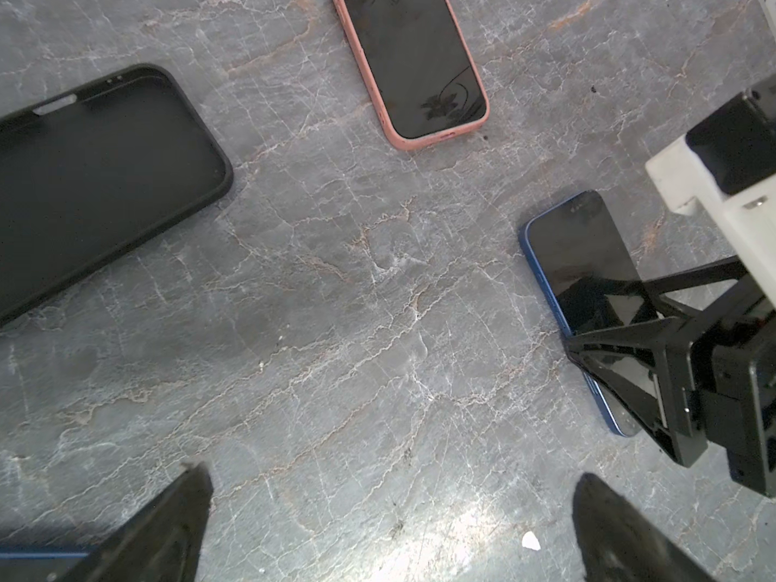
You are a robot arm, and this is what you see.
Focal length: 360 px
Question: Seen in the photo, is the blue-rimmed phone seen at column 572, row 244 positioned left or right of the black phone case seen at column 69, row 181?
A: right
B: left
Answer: A

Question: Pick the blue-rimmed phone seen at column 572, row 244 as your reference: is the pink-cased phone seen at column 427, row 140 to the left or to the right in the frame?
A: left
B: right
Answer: A

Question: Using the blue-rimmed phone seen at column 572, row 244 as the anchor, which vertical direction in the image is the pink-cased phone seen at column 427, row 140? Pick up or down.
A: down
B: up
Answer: B

